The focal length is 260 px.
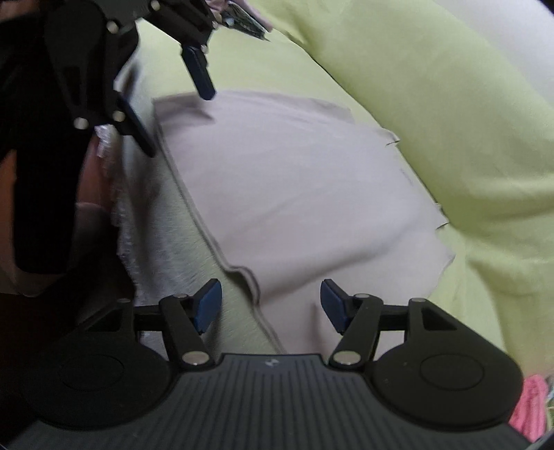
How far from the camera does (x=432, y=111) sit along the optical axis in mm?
513

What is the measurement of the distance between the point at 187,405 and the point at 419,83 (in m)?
0.753

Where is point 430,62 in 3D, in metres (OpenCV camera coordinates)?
(0.411, -0.445, 0.486)

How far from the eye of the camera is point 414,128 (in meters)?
0.557

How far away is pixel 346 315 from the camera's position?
98 millimetres

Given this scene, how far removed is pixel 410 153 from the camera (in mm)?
576

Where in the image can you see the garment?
[294,193]

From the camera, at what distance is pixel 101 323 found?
69 millimetres

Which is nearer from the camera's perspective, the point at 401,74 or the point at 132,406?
the point at 132,406

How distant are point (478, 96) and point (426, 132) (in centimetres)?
18.2

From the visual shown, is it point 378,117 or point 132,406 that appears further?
point 378,117

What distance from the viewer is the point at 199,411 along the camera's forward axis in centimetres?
3.8

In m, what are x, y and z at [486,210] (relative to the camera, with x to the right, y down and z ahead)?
(0.471, -0.044, 0.436)

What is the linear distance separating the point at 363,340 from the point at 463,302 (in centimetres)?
46.7

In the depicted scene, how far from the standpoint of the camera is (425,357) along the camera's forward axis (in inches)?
2.06

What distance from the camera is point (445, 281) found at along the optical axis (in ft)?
1.272

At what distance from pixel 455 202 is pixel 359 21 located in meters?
0.635

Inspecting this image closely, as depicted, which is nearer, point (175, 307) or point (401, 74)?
point (175, 307)
